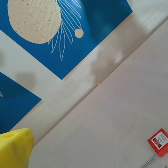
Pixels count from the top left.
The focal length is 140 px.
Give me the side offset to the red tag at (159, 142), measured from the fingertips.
Right by 12.7 centimeters
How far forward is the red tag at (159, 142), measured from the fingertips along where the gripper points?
14.4 centimeters
